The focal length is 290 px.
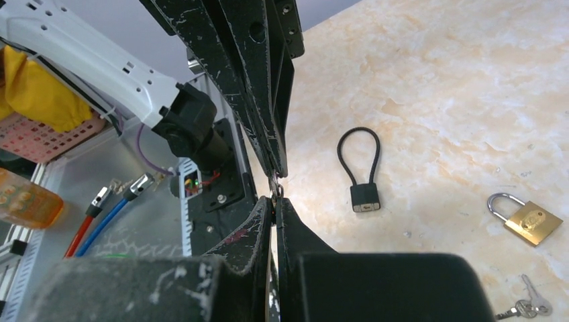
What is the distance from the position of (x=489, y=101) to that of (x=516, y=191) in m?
0.136

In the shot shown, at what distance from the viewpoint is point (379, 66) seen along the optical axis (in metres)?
0.503

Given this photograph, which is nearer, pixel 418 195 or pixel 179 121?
pixel 418 195

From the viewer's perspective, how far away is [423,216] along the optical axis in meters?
0.337

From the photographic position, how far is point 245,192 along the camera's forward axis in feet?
1.503

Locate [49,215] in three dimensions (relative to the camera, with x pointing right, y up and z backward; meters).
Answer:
(-0.485, -0.107, -0.592)

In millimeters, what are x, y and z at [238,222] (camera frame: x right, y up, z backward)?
(-68, -88, -430)

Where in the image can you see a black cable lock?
[363,175]

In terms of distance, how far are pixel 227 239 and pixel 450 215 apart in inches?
12.40

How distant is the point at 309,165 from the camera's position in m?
0.443

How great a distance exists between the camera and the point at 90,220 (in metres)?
0.548

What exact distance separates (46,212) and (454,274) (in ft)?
2.478

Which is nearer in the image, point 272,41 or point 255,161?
point 272,41

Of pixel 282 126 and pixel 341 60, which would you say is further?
pixel 341 60

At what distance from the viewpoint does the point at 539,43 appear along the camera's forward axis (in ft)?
1.329

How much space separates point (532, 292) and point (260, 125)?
0.972 feet

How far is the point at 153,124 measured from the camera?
39.3 centimetres

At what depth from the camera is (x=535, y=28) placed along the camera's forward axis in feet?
1.386
